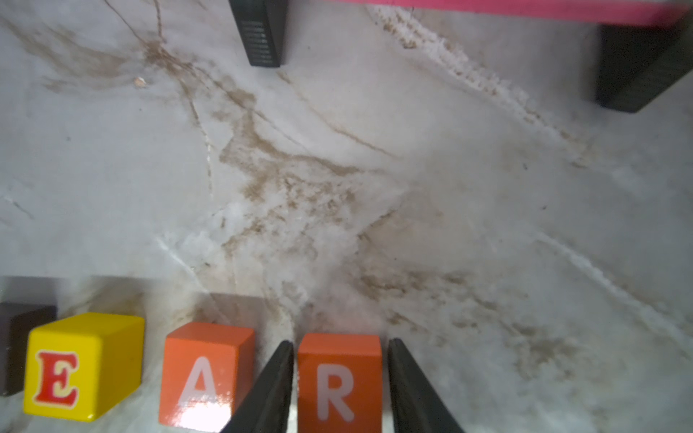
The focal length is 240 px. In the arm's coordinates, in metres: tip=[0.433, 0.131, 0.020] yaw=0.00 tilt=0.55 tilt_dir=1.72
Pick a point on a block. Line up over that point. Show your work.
Block: pixel (204, 375)
Spot straight below the gripper: (342, 353)
Gap right in the picture ≈ -0.050 m
Gap up in the picture ≈ -0.006 m
Picture right, in the arm's axes = (cos(yaw), sin(yaw)) = (cos(0.00), sin(0.00)) = (1.000, 0.000)
Picture up, in the arm's axes = (-sin(yaw), cos(yaw)) = (0.000, 1.000)
Move = gap right × picture right + gap up × picture up = -0.050 × (1.000, 0.000) + (-0.006) × (0.000, 1.000) = (-0.050, -0.006) m
Target = tip + move = (0.433, 0.131) + (-0.050, -0.006) = (0.383, 0.125) m
Distance to move = √((-0.050)² + (-0.006)²) = 0.050 m
Lined up already (within 0.02 m)? 0.050 ≥ 0.02, so no
